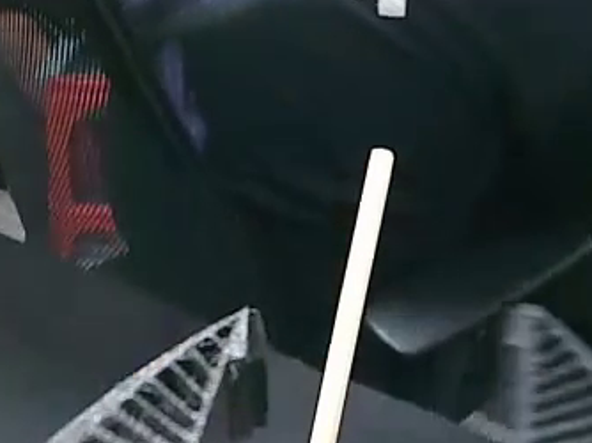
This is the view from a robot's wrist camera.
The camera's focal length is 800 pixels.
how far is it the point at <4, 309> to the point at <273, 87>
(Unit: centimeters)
Between the point at <4, 309> and the point at <273, 87>, the distance is 22.3 centimeters.

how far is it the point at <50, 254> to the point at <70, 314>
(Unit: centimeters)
Between the point at <50, 254> and the point at <70, 314>, the distance is 7.5 centimeters.

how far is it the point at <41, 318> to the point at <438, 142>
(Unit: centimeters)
Between the point at <41, 318> and the point at <438, 142>, the distance is 27.6 centimeters.

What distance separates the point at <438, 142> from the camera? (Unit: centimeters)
The z-distance from the camera to the point at <438, 142> is 51.9 centimeters.

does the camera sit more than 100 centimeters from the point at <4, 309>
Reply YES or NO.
NO

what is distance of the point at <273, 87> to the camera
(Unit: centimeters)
The camera depth at the point at <273, 87> is 52.6 centimeters.

